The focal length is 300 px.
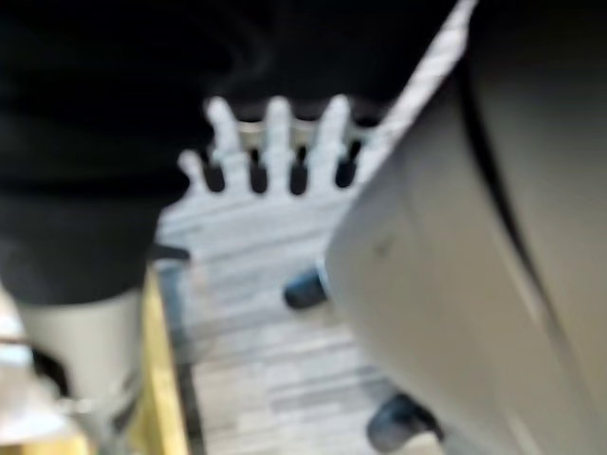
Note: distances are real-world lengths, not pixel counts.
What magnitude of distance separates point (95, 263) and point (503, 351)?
0.391 feet

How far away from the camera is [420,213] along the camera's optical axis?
0.10 metres

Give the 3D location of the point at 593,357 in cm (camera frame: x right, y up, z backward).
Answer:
(7.3, -2.8, -7.1)

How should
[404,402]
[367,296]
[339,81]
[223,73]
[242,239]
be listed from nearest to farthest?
[223,73]
[339,81]
[367,296]
[404,402]
[242,239]

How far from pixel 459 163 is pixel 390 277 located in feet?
0.19

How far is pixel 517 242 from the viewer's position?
7.4cm

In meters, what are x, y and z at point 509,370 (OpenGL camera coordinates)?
(0.070, -0.041, -0.095)

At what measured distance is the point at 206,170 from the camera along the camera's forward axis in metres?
0.13

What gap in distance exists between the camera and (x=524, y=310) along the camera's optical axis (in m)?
0.08

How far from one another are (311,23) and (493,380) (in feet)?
0.40

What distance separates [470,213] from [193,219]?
0.61m

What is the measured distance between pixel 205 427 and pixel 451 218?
68.0 cm

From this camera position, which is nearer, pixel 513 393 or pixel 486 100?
pixel 486 100

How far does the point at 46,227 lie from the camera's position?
0.06 metres

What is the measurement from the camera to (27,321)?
0.08 meters

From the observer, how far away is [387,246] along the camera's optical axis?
0.12 metres

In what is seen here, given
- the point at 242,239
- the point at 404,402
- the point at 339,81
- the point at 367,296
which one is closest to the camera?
the point at 339,81

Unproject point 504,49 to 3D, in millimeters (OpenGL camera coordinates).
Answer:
(45, 40, -62)

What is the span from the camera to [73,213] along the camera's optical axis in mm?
64

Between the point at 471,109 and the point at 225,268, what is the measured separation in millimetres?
585

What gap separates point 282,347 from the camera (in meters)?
0.60

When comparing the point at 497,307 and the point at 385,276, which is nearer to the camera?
the point at 497,307

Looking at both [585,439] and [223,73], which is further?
[585,439]
